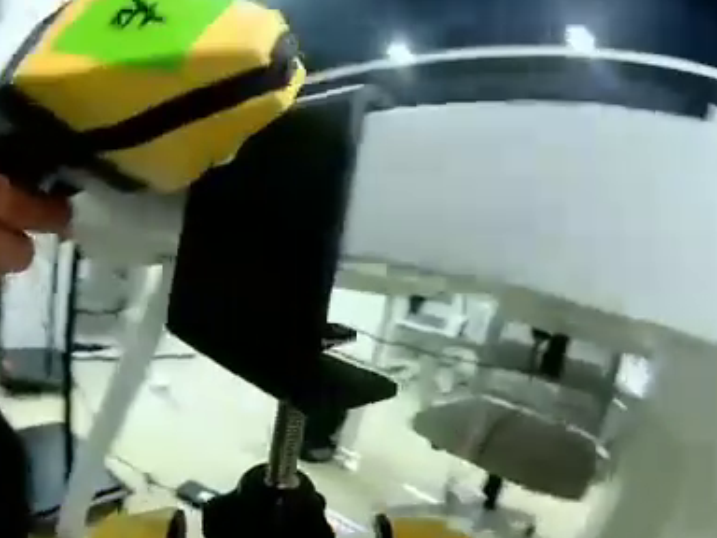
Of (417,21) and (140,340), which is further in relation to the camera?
(417,21)

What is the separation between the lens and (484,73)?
3.13 m

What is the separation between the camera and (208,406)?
1635mm

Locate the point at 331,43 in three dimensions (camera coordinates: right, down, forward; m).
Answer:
(-0.159, -2.163, 3.333)

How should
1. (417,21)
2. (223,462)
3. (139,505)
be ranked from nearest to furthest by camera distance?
(139,505) < (223,462) < (417,21)

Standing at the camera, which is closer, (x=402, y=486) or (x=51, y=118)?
(x=51, y=118)

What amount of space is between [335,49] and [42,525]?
399.3 centimetres

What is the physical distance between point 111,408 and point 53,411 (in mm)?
887

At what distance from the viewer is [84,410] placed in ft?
3.93

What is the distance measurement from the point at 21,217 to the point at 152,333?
0.57 metres

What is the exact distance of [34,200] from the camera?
0.328 ft

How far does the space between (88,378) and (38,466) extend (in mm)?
926

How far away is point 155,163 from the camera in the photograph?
6.7cm

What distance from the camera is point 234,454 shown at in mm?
1263

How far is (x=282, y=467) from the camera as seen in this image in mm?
90

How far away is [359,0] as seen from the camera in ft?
8.86

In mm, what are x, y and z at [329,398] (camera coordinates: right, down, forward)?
(-5, 22, 64)

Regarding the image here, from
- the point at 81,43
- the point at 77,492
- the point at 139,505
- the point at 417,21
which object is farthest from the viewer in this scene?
the point at 417,21

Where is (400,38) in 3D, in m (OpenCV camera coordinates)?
(0.452, -2.036, 3.047)

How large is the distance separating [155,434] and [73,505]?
2.287 ft

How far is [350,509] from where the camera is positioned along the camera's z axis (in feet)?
3.52

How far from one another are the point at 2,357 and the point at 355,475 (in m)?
1.66

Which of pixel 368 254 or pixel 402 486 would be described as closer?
pixel 368 254
